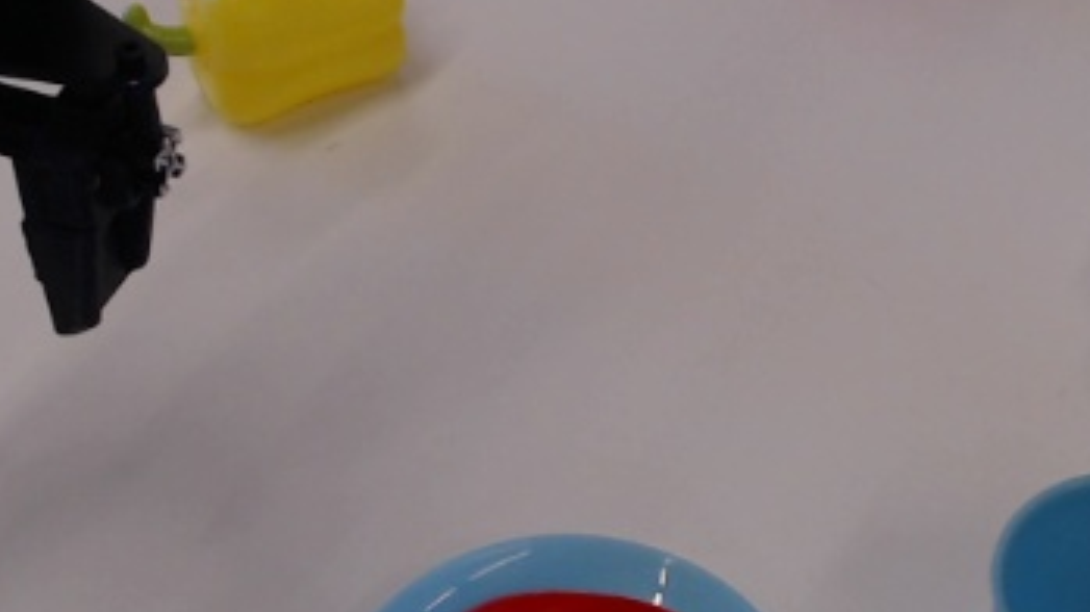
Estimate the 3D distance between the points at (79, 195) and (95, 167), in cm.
0.6
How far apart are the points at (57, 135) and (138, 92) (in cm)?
2.1
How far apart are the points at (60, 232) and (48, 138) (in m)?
0.020
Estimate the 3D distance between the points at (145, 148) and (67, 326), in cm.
5.1
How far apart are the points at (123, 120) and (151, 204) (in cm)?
2.9
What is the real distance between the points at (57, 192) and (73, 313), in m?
0.035
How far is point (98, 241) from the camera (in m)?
0.366
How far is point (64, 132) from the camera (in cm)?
35.4
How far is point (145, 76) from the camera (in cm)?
34.3
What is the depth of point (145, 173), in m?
0.358
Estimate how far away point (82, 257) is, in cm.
36.8
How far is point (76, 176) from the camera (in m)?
0.352
